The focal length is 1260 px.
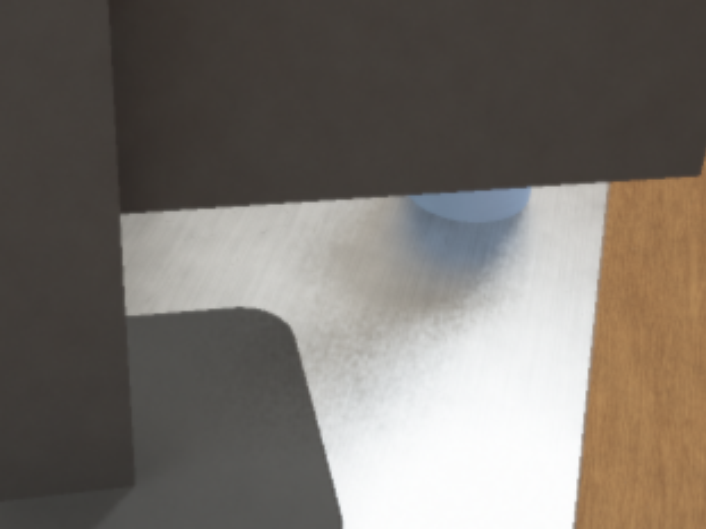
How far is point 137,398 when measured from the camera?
1.884ft

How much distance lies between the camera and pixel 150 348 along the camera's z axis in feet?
1.976

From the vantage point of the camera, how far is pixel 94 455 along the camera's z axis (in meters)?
0.516

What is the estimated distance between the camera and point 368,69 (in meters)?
0.467

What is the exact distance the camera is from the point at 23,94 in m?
0.415

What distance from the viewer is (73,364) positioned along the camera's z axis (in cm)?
48.6

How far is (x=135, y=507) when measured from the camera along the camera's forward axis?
1.713 feet

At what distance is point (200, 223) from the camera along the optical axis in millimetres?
705
